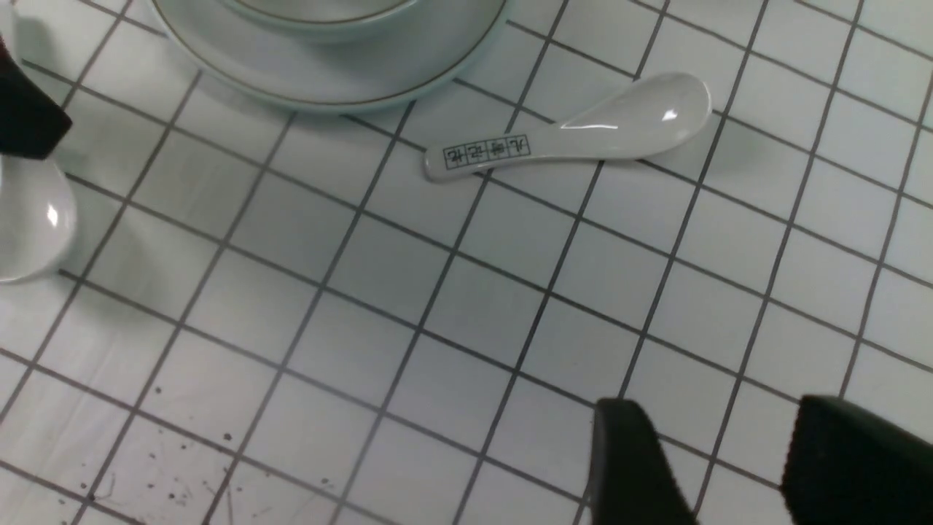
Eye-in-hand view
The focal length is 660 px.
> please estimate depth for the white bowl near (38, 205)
Somewhere near 29.7 centimeters.
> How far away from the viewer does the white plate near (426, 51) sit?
Depth: 31.6 centimeters.
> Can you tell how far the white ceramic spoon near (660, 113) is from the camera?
It's 31.0 centimeters away.
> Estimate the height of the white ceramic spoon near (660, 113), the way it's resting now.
I'd say 2.8 centimeters.
